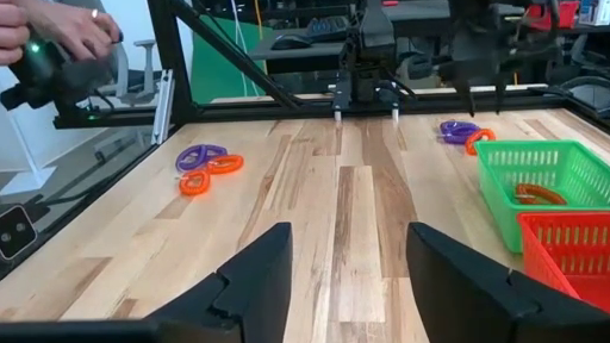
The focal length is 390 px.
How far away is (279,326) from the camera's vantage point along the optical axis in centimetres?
8.6

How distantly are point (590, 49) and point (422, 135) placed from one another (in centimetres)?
264.3

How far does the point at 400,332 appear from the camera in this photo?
28.2cm

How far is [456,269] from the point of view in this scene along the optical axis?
0.247 ft

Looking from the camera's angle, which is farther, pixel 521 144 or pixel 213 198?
pixel 213 198

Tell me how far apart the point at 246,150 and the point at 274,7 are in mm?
3025

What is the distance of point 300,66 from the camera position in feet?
3.87

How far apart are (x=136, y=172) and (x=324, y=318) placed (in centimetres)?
40.9

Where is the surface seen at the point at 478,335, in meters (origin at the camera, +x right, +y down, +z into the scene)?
(0.031, 0.030, 0.069)

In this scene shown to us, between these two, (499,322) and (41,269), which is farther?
(41,269)

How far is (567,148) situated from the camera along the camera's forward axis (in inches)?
16.61

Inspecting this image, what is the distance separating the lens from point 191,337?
0.04 meters

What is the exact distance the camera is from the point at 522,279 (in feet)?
0.23

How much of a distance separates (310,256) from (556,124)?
19.99 inches

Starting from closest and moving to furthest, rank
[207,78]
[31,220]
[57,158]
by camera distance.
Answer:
[31,220] → [207,78] → [57,158]

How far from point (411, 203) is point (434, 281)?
0.37 m

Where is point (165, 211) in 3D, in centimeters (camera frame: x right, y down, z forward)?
(-17.0, 4.9, 47.4)

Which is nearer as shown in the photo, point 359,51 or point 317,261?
point 317,261

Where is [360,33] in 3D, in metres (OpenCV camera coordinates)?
(0.094, -0.234, 0.654)

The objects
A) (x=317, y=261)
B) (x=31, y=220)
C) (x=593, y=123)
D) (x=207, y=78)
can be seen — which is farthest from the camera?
(x=207, y=78)

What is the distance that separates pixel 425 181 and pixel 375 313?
231mm

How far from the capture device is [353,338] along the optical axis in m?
0.28

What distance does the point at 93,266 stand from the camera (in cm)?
38.6
